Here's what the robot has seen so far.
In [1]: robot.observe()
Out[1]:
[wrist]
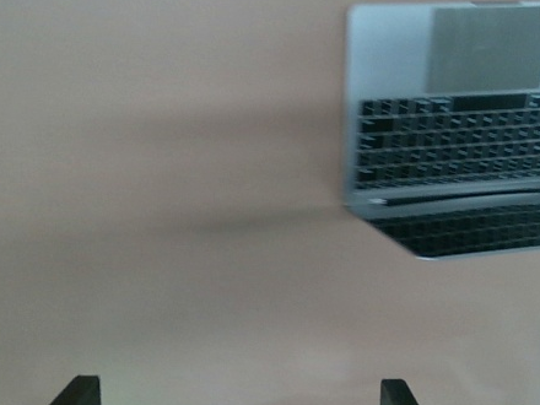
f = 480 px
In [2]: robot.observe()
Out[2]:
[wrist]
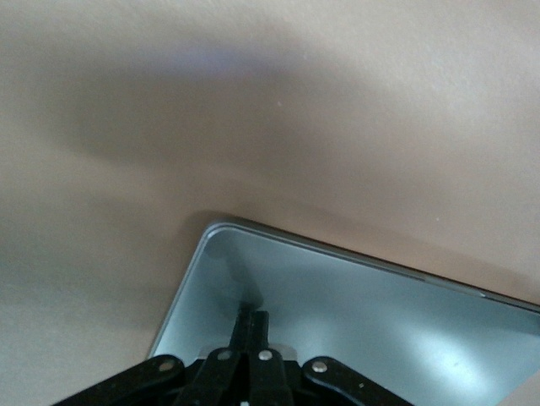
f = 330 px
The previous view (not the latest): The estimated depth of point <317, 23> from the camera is 46.2 centimetres.
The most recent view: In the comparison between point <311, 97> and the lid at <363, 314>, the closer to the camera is point <311, 97>.
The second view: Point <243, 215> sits 14.4 centimetres from the camera.
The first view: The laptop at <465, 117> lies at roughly 51.7 centimetres from the camera.
